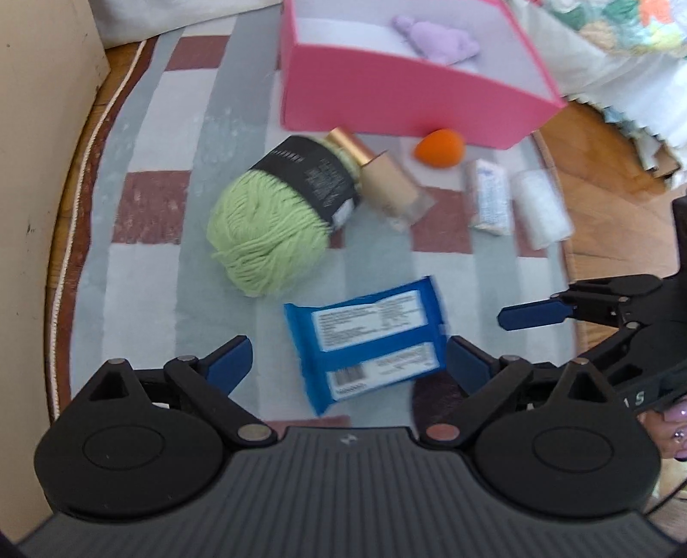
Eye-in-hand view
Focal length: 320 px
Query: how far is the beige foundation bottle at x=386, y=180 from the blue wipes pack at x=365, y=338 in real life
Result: 5.0 inches.
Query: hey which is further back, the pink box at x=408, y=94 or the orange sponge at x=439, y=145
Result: The orange sponge.
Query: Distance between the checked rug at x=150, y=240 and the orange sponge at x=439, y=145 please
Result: 10.8 inches.
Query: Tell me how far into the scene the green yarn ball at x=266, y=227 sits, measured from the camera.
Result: 7.3 inches.
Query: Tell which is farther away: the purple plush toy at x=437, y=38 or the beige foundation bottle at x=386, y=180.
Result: The purple plush toy.
